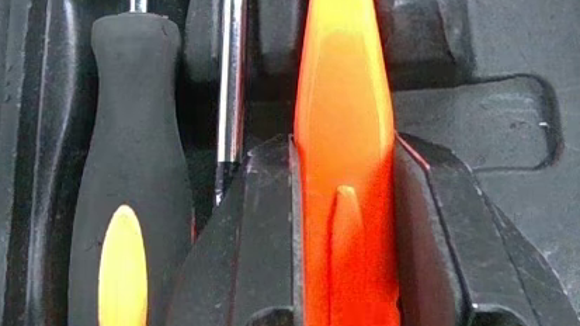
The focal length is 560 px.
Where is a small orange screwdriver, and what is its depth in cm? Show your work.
Position in the image: (343, 111)
Edge pixels: (295, 121), (391, 119)
Span in pixels = √((391 - 295)² + (121 - 119)²) = 96 px
True span ≈ 1.5 cm
Depth = focal length × true span / span in pixels = 560 × 1.5 / 96 = 8.8 cm
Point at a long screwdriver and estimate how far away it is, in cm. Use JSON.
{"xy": [131, 245], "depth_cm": 8.9}
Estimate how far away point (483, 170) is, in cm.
10.1
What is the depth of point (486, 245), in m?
0.067
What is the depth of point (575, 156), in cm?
9.9
